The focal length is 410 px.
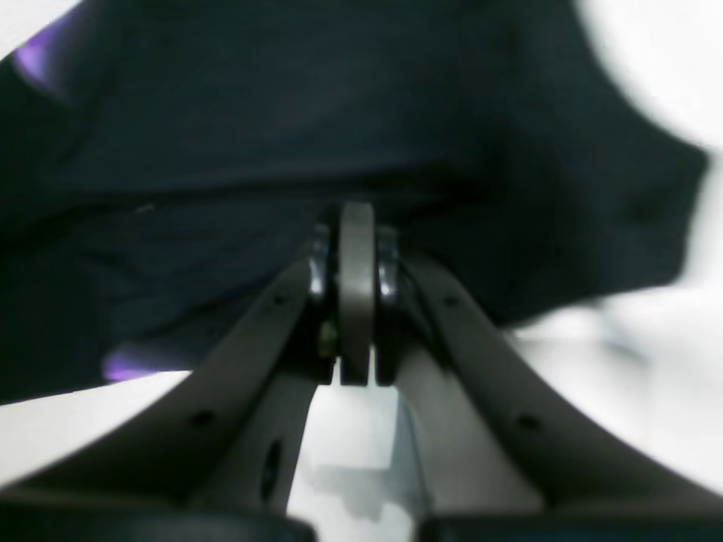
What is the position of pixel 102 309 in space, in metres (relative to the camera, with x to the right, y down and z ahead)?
(-0.125, 0.019, 0.199)

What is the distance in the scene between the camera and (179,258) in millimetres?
193

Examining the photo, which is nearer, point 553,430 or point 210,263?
point 553,430

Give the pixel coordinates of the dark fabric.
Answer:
(257, 114)

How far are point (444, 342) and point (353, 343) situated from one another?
0.03 meters

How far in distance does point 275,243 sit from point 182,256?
46 mm

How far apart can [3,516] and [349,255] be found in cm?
7.1

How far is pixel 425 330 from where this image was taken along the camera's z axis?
80 mm

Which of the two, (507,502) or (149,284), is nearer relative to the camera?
(507,502)

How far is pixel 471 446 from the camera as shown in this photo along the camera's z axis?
0.06 m

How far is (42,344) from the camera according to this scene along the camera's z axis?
0.20 m

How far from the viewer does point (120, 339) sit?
197 mm

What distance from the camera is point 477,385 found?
0.209 ft

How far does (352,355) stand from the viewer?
9.8 centimetres

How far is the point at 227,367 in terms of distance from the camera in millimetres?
69

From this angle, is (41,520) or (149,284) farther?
(149,284)

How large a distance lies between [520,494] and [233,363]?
0.153 feet

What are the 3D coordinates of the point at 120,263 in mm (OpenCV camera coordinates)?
(-115, -3, 198)
